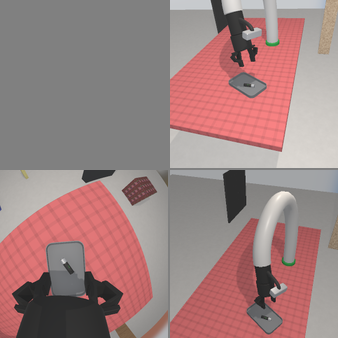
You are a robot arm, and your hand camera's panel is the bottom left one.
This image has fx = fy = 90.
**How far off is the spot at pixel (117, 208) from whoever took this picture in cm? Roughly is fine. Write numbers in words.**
Twenty-seven centimetres

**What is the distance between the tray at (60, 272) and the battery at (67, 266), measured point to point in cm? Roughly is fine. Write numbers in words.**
Three centimetres

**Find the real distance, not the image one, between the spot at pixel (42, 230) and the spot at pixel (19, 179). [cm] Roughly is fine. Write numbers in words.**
One hundred seventy-three centimetres

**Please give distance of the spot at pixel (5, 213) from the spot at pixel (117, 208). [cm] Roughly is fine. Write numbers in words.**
One hundred fifty-seven centimetres

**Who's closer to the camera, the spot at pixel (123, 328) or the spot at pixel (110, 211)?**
The spot at pixel (110, 211)

